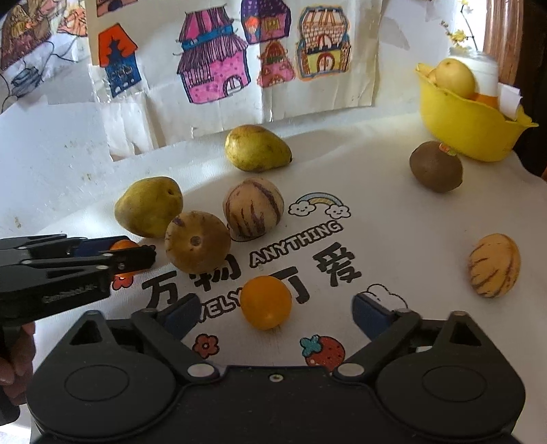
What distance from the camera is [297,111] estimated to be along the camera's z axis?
303 millimetres

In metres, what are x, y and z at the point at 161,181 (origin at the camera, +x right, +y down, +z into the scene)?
(-0.099, -0.047, 0.201)

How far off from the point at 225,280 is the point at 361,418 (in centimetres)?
16.6

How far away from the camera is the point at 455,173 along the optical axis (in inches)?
8.60

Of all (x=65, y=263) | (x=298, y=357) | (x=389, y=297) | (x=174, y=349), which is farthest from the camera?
(x=389, y=297)

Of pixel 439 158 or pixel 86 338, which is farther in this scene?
pixel 439 158

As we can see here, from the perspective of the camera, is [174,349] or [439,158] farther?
[439,158]

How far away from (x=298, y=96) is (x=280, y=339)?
277mm

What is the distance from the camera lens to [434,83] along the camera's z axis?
0.813ft

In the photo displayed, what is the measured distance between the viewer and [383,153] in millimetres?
297

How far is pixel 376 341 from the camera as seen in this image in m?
0.07

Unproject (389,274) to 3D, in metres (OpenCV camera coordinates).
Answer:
(0.091, 0.031, 0.188)

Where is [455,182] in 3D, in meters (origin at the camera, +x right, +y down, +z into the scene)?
(0.195, -0.057, 0.224)

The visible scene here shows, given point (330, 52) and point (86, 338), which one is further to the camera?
point (330, 52)

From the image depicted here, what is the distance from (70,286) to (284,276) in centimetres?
14.9

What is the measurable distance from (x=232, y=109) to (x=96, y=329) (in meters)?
0.27

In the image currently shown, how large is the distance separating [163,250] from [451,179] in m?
0.30

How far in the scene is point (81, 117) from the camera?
199 mm

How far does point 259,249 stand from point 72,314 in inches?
7.49

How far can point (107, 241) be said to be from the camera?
180mm

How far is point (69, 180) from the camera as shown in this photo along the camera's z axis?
23.8 cm

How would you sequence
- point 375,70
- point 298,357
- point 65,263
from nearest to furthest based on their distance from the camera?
point 65,263 → point 298,357 → point 375,70

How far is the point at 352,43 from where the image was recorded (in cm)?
25.8
